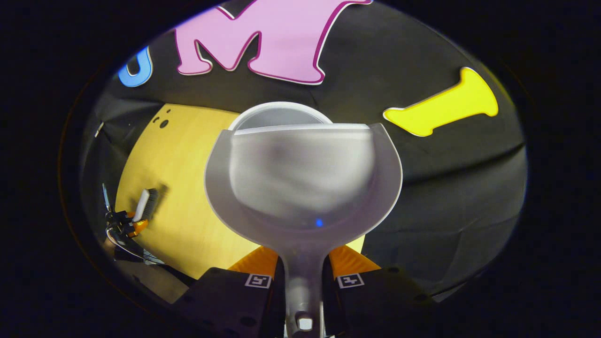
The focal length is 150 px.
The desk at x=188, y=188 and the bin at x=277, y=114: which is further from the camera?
The desk.
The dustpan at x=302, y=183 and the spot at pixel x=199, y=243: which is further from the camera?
The spot at pixel x=199, y=243.
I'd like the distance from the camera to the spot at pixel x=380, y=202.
12.6 centimeters.
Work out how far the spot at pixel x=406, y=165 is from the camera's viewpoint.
51.0 centimeters.
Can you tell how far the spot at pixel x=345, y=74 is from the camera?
20.9 centimeters.
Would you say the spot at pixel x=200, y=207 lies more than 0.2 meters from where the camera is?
Yes.
